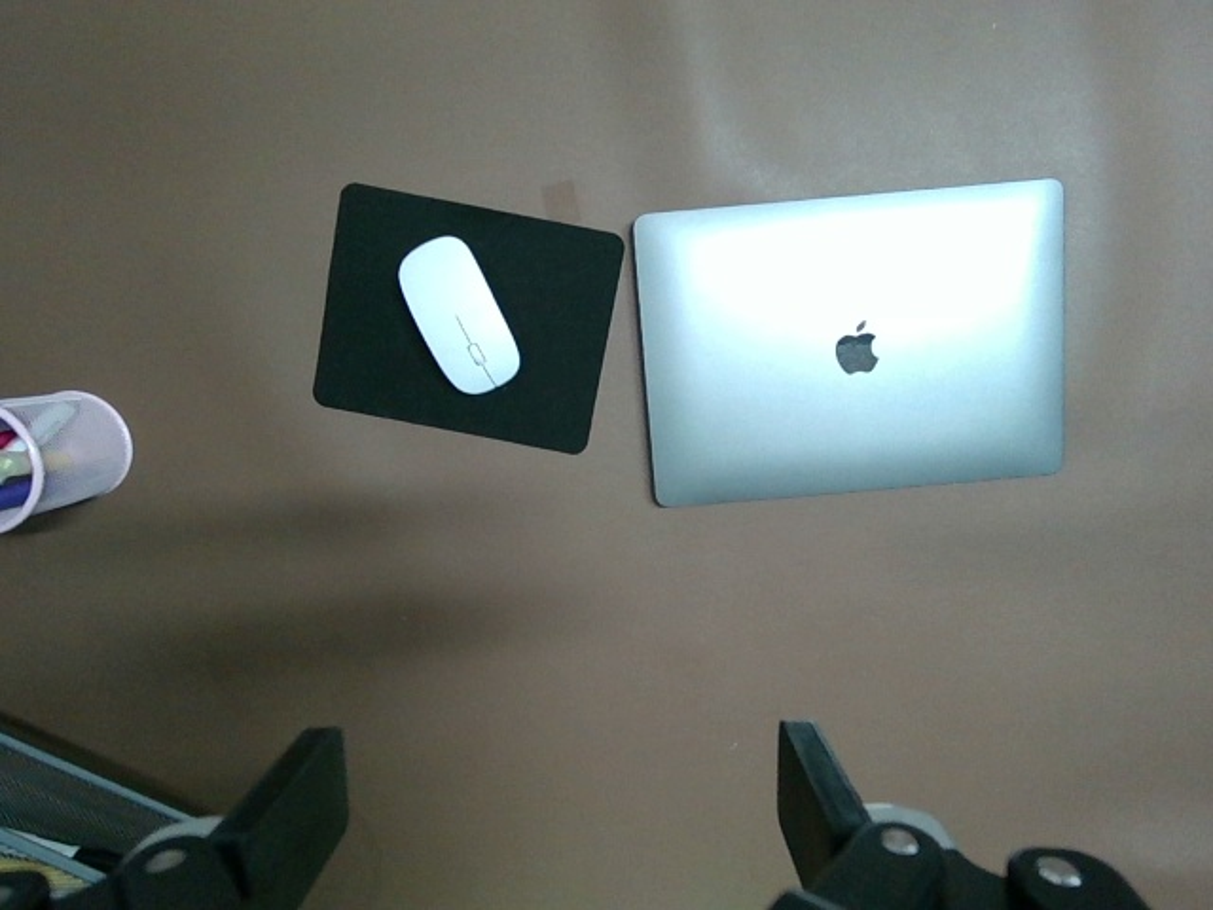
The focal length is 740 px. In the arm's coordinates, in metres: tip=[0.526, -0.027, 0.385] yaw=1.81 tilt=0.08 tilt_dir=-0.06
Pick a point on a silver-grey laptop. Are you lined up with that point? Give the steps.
Silver-grey laptop: at (853, 342)
Spot straight below the gripper: (611, 459)
Offset right in the picture ≈ 0.177 m
Offset up in the picture ≈ 0.083 m
Picture right, in the arm's axes = (cos(yaw), sin(yaw)) = (cos(1.81), sin(1.81)) = (-0.237, 0.972)
Picture up, in the arm's axes = (-sin(yaw), cos(yaw)) = (-0.972, -0.237)
Move = offset right * picture right + offset up * picture up = 0.177 * (-0.237, 0.972) + 0.083 * (-0.972, -0.237) = (-0.123, 0.152) m
New position = tip + move = (0.526, -0.027) + (-0.123, 0.152) = (0.403, 0.125) m
Distance to move = sqrt((-0.123)^2 + 0.152^2) = 0.196 m
Lined up (within 0.02 m)? 0.196 >= 0.02, so no
